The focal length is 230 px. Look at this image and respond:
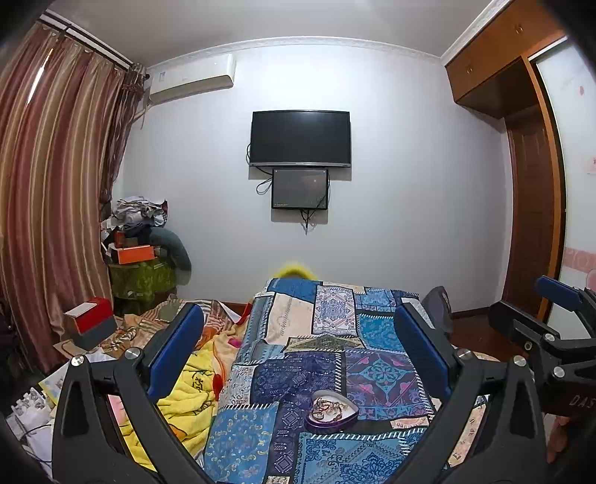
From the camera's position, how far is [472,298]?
5.615 feet

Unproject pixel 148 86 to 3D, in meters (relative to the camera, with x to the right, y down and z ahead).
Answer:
(-1.534, -1.558, 1.555)

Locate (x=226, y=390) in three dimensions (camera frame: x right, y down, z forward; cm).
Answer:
(-17.6, 36.8, 45.0)

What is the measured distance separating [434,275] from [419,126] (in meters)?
1.262

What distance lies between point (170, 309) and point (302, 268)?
100.0cm

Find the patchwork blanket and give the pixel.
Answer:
(298,457)

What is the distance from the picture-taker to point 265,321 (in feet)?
2.515

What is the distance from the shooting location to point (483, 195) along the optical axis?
5.175ft

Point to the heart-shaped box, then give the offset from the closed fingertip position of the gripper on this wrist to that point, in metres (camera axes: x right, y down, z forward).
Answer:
(331, 409), offset (0.061, 0.284, 0.209)

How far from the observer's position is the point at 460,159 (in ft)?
5.096

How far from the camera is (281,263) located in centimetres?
173.6

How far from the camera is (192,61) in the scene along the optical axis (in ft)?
4.988

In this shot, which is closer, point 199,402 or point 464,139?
point 199,402

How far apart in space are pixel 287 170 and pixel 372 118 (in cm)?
80.3

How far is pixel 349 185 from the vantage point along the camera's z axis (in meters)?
1.635

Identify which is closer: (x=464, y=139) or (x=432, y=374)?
(x=432, y=374)

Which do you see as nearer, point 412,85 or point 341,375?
point 341,375

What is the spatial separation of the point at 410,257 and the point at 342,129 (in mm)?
1121

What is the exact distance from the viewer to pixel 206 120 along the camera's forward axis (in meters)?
1.614
